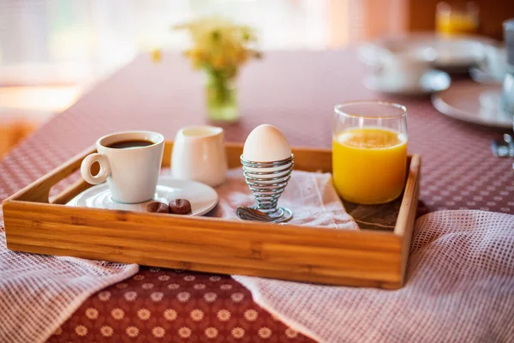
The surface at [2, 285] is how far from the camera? 755 mm
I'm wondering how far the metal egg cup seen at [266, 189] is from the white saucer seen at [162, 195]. 107 mm
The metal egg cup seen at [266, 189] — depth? 826 mm
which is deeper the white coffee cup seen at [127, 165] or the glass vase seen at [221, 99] The glass vase
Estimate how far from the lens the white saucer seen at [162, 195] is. 867 mm
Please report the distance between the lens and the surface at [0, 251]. 812 mm
